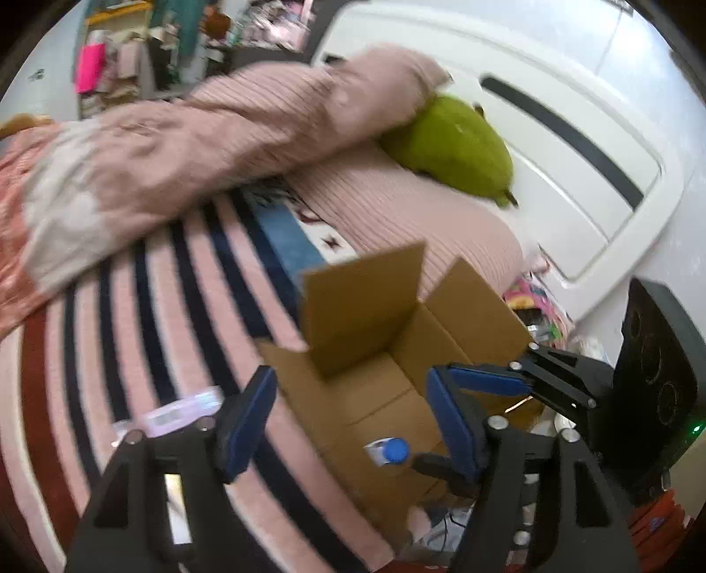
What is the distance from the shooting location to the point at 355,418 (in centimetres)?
29.3

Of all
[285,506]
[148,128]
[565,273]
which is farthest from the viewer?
[565,273]

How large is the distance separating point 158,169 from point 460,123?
594mm

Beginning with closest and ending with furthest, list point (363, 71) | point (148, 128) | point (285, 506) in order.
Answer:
point (285, 506)
point (148, 128)
point (363, 71)

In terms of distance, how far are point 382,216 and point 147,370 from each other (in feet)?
1.382

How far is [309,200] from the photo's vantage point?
503 mm

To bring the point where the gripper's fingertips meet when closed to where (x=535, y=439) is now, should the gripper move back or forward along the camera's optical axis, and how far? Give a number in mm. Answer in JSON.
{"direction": "back", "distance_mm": 63}

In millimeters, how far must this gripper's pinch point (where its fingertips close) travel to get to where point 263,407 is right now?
47

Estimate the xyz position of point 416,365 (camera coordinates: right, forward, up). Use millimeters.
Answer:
(81, 324, -84)

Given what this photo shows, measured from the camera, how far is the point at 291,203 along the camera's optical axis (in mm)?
504

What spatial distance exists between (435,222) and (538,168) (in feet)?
1.250

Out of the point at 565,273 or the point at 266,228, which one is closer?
the point at 266,228

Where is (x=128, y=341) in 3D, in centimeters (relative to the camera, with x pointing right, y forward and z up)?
(-28.0, 25.2, -5.5)

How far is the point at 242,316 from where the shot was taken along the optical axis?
333mm

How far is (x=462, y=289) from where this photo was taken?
245 mm

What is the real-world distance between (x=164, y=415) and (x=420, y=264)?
294mm

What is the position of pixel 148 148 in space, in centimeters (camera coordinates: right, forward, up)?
(-30.8, 27.5, 22.7)

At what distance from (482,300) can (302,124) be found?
0.363m

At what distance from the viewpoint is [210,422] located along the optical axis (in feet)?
0.258

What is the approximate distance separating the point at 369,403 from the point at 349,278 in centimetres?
17.9

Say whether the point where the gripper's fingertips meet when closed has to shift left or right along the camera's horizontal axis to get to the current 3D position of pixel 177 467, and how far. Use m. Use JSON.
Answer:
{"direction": "left", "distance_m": 0.056}

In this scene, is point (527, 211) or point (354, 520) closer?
point (354, 520)

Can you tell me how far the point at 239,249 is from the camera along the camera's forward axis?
0.401m

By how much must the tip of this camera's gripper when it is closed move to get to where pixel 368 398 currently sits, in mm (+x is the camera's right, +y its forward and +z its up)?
(20, 183, -87)

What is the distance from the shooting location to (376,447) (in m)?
0.266

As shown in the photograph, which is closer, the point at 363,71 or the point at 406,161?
the point at 363,71

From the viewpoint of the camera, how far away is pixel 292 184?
20.53 inches
